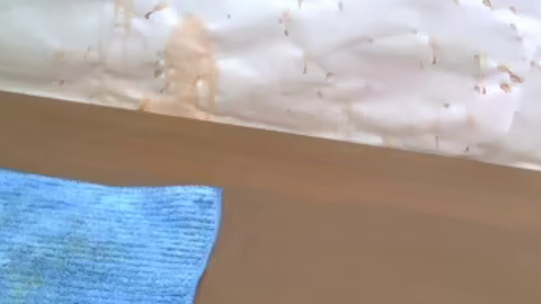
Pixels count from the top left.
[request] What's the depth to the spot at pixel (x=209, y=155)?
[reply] 54.0 cm
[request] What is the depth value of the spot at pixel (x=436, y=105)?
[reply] 60.3 cm
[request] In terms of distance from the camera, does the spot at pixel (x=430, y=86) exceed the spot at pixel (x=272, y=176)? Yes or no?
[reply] Yes
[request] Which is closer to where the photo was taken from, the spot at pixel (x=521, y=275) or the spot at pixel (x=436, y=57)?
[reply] The spot at pixel (x=521, y=275)
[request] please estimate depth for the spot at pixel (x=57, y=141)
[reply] 52.7 cm
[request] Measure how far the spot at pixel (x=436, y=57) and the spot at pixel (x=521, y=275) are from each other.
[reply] 27.2 cm
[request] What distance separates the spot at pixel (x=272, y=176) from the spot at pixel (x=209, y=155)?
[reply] 7.2 cm
